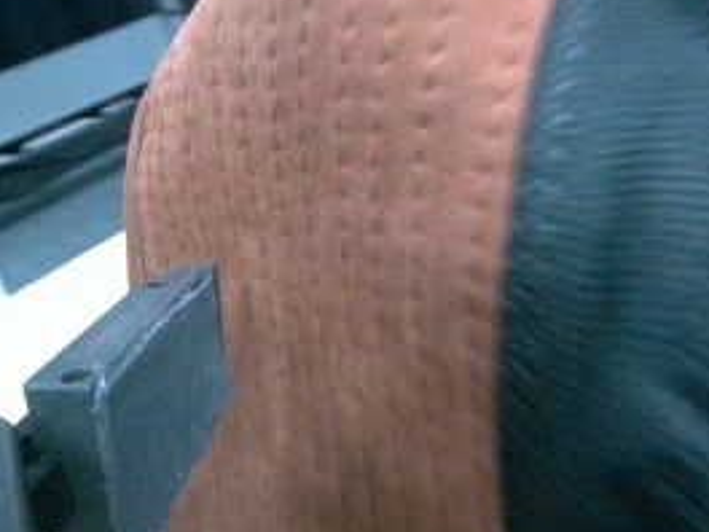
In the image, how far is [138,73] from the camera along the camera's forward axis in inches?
65.21

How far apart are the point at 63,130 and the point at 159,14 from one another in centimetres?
70.2

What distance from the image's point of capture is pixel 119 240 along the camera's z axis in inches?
19.03

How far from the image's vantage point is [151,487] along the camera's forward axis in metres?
0.079

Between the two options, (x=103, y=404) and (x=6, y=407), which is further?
(x=6, y=407)

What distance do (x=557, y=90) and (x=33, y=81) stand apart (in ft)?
5.591

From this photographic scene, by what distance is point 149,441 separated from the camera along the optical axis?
78 millimetres

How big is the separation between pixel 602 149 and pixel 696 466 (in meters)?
0.042

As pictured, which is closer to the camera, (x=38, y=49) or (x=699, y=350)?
(x=699, y=350)

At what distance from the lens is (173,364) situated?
8.4 cm

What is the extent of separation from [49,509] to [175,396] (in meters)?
0.022

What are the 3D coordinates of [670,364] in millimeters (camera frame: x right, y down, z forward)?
(40, 12, 71)

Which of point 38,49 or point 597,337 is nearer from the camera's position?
point 597,337

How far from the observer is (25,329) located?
0.425m

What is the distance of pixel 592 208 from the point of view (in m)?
0.078

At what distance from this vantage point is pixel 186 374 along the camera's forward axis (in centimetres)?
8.8

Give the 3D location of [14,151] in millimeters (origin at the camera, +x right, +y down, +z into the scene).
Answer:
(-1111, -374, 1996)

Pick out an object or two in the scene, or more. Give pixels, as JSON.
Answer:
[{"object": "brown fabric", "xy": [347, 280]}]
